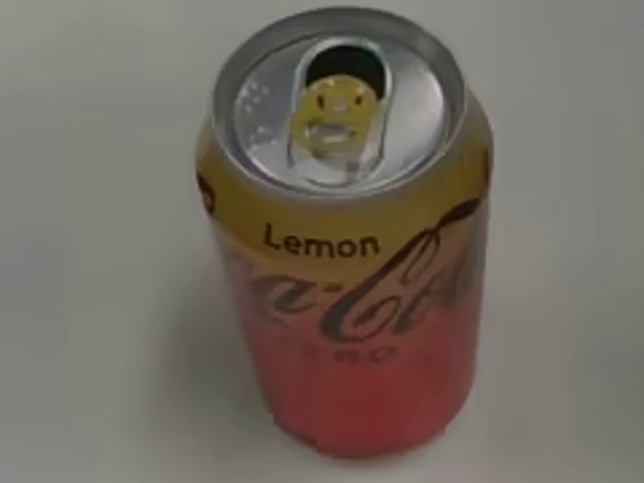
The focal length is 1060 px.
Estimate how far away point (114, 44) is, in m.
0.408
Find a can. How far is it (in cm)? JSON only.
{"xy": [347, 197], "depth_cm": 21.1}
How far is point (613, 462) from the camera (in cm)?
31.1
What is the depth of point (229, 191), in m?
0.220
